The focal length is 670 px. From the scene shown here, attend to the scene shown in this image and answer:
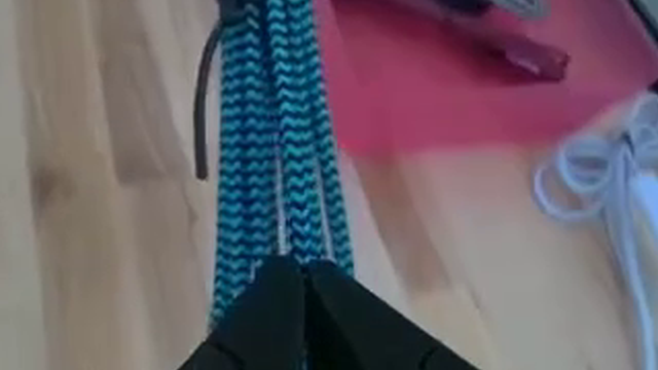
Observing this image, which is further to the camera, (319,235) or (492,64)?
(492,64)

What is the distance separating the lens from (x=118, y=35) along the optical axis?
381 millimetres

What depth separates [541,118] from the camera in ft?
1.269

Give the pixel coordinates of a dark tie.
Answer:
(229, 5)

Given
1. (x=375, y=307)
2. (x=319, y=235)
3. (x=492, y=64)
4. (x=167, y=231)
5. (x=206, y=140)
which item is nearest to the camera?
(x=375, y=307)

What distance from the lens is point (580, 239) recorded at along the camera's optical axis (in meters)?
0.396

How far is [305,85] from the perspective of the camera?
0.388 feet

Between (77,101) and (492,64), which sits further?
(492,64)

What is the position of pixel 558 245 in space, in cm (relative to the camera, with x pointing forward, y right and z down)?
(39.0, 12.4, 3.3)

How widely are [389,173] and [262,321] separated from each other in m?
0.306

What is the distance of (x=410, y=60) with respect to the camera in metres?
0.430

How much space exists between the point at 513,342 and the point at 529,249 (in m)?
0.056

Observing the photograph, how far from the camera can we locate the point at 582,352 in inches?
14.18

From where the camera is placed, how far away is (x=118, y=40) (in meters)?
0.379

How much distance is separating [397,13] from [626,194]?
6.81 inches

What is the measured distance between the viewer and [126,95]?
36.2 cm

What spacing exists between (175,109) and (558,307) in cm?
22.9

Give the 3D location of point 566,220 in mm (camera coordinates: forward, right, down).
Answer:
(400, 132, 20)
